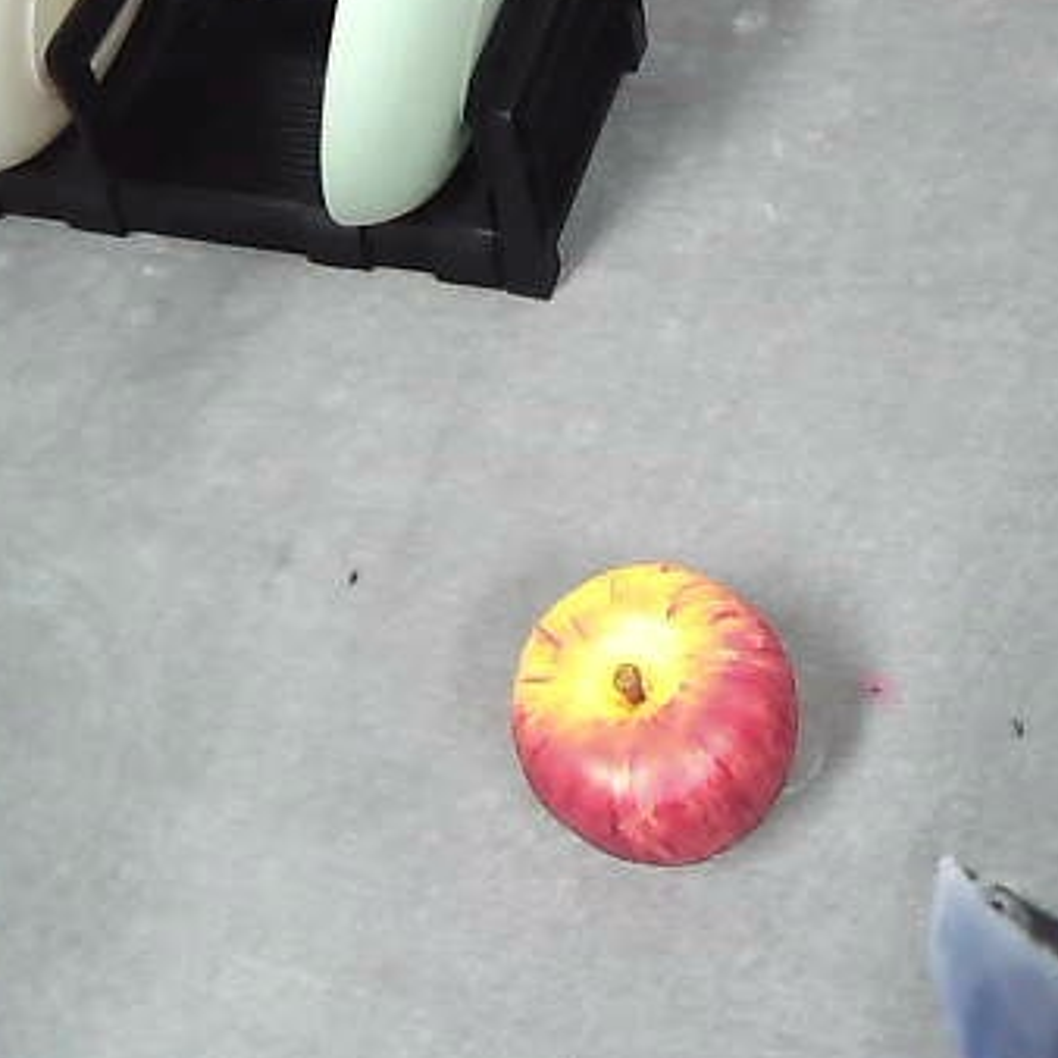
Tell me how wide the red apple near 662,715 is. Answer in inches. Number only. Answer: 2.7
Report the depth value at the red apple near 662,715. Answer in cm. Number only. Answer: 33.0
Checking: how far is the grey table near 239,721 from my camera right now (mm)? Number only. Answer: 419
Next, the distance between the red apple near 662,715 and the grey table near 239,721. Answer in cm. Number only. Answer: 14.5
